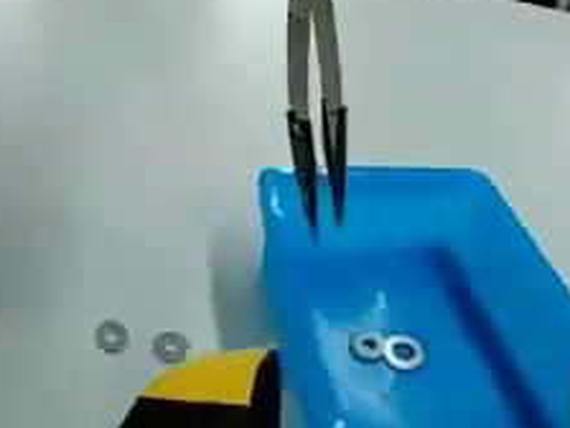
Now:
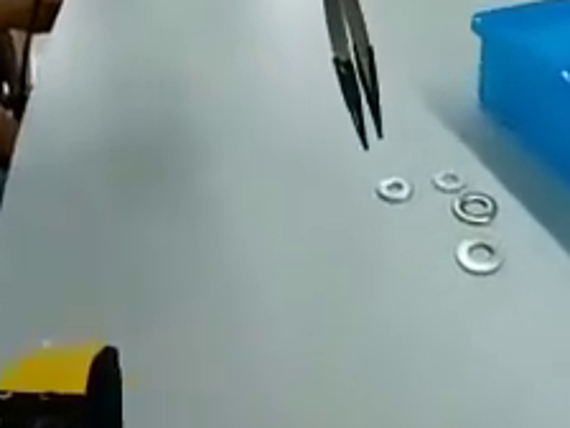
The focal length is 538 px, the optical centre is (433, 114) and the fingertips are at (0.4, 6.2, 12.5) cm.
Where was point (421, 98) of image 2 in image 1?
[206, 242]
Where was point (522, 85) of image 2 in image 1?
[289, 278]
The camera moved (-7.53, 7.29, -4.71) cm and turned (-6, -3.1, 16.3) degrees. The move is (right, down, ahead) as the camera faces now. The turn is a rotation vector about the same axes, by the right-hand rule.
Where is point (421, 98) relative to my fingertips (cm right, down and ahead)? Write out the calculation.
Match in image 1: (206, 242)
Lens distortion: too large to triangulate
Depth by eye ≈ 31.9 cm
Right of the camera = (x - centre x) · depth / focal length = (421 - 433) · 31.9 / 538 = -0.7 cm
Down from the camera = (y - centre y) · depth / focal length = (98 - 114) · 31.9 / 538 = -0.9 cm
Offset = (right, down, depth) - fingertips = (-0.7, -0.9, 31.9) - (0.4, 6.2, 12.5) = (-1.1, -7.1, 19.4) cm
Would closing now pinch that exact spot? no
